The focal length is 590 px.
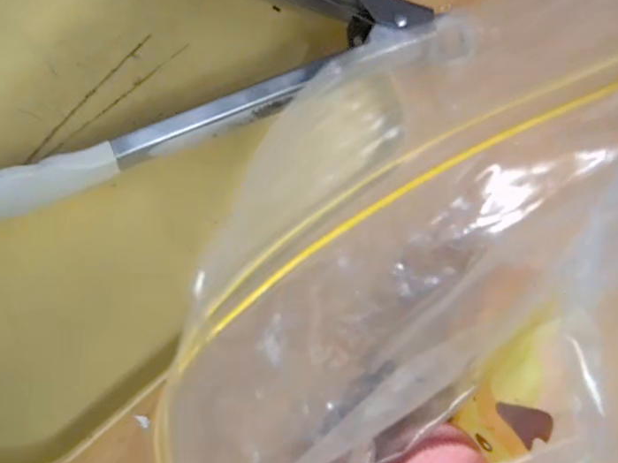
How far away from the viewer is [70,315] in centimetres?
21.8

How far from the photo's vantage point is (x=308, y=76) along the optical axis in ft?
0.805

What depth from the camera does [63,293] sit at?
21.9cm

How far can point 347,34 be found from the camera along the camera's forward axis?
0.263 metres

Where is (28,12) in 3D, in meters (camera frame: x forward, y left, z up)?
(0.240, 0.114, 0.083)

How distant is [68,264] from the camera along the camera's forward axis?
22.2 centimetres

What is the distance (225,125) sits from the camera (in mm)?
236

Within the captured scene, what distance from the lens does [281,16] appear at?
27.0 centimetres

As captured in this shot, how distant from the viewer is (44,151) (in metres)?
0.229

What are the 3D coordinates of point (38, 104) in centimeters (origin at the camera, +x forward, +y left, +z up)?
(23.3, 10.8, 4.7)

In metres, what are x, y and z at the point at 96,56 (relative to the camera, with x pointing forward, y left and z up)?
(0.243, 0.088, 0.067)

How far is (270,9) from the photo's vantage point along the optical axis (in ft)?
0.885
